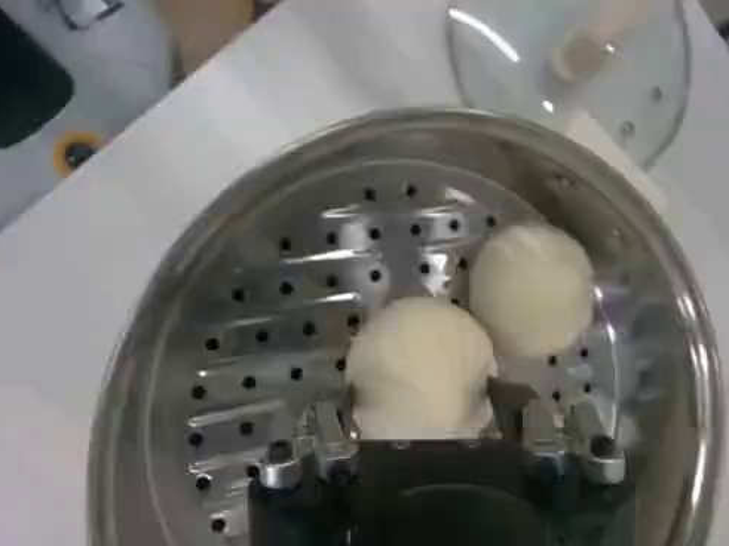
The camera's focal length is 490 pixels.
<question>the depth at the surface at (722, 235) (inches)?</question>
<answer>20.7 inches.</answer>
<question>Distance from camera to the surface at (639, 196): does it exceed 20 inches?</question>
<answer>No.</answer>
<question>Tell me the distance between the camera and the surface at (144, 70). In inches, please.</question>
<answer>34.9 inches.</answer>
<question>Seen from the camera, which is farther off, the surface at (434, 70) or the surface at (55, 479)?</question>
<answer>The surface at (434, 70).</answer>
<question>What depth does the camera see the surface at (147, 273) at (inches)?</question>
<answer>15.2 inches.</answer>
